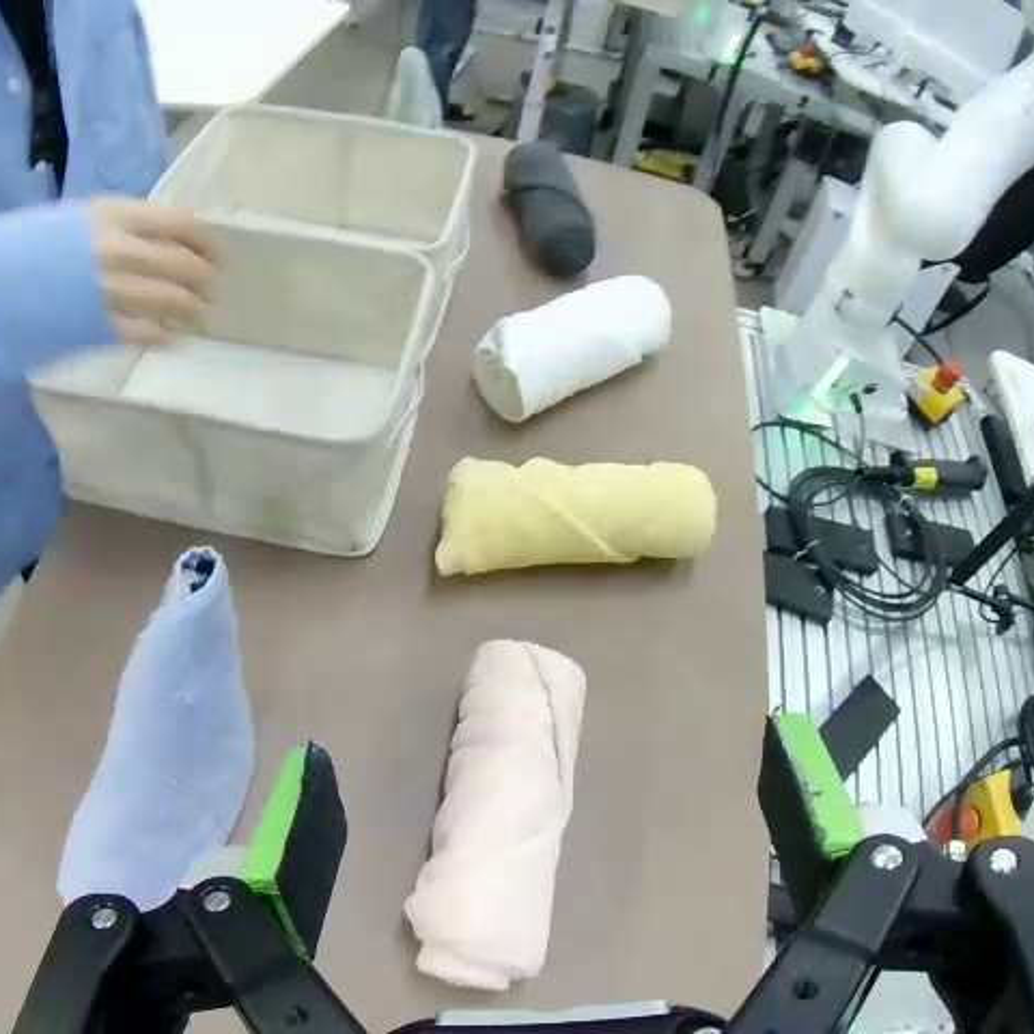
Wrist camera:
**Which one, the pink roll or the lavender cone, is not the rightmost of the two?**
The lavender cone.

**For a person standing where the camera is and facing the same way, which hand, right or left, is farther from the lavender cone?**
Right.

